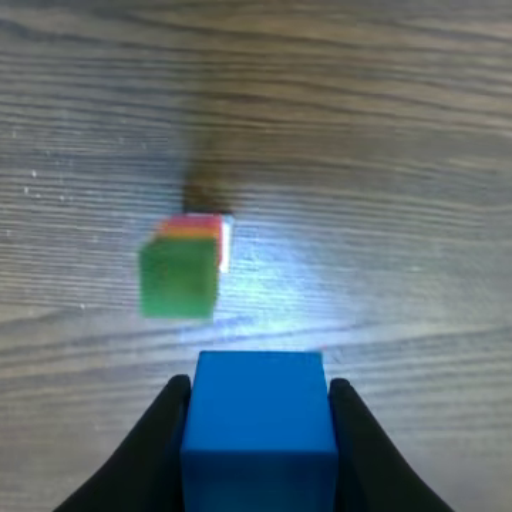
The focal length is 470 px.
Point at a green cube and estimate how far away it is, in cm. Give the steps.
Location: (178, 260)
Opposite edges: (179, 238), (179, 317)
Size in the image = 317 - 238 = 79 px
Physical size ~ 3.3 cm
Depth = focal length * physical size / size in the image = 470 * 3.3 / 79 = 19.6 cm
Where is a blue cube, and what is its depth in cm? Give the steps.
Location: (260, 448)
Opposite edges: (185, 431), (333, 431)
Size in the image = 333 - 185 = 148 px
Physical size ~ 2.4 cm
Depth = focal length * physical size / size in the image = 470 * 2.4 / 148 = 7.6 cm
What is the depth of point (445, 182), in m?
0.26
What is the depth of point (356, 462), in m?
0.07
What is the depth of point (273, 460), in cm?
6.6
